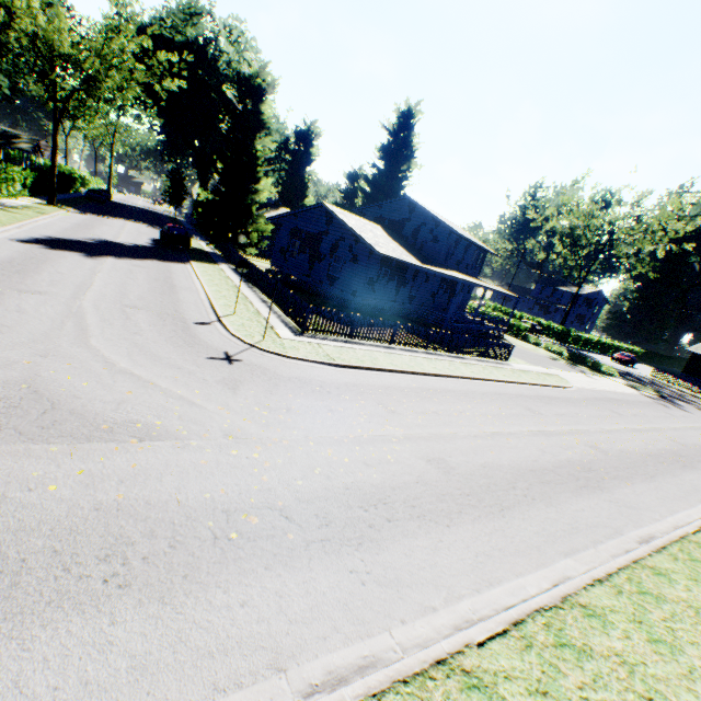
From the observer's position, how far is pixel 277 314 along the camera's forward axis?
56.5 ft

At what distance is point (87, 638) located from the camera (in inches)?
131

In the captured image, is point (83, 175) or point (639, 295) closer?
point (83, 175)

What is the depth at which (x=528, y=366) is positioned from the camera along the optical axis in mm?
24297

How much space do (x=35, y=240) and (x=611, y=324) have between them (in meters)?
96.8

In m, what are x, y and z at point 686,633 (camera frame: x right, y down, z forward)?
(5.21, 4.39, 5.44)

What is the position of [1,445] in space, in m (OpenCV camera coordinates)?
(-5.12, 1.39, 5.15)

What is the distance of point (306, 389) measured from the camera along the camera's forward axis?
1010 centimetres

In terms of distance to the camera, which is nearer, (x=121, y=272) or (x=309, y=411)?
(x=309, y=411)

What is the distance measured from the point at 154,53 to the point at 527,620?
7063 cm

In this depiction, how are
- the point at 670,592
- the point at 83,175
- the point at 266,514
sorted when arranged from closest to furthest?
the point at 266,514 < the point at 670,592 < the point at 83,175

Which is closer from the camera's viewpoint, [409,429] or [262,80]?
[409,429]

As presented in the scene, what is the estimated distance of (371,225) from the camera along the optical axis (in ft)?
97.7

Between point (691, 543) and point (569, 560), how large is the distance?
418 centimetres

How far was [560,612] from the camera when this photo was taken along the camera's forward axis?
5.11 metres

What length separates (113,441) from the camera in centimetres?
587

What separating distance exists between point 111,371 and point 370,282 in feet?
64.4

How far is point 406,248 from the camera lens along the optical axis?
99.2 feet

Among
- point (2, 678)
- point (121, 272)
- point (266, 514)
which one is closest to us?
point (2, 678)

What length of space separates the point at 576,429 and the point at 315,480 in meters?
12.3

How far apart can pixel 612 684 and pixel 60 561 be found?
670 cm

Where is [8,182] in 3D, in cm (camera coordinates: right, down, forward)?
(-2663, -1308, 2727)

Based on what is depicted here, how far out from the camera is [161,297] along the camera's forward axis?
14617 mm
